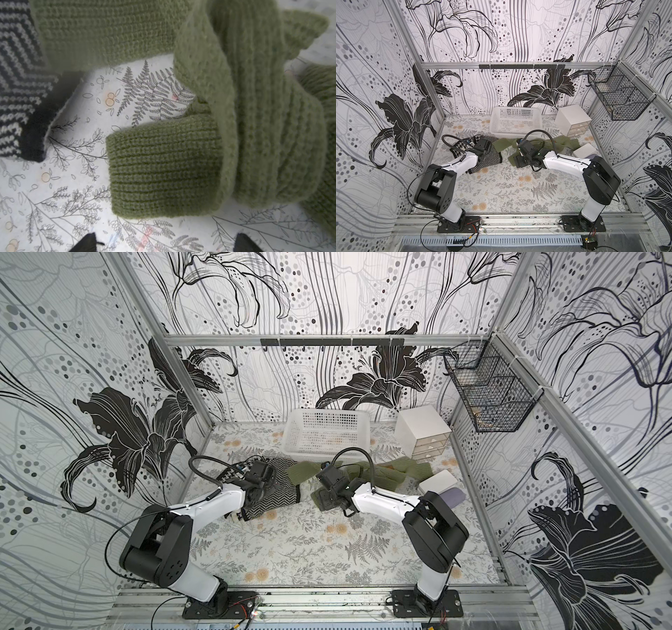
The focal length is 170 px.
1. Euclidean distance, fingertips → the olive green knit scarf located at [161, 173] in mm?
58 millimetres.
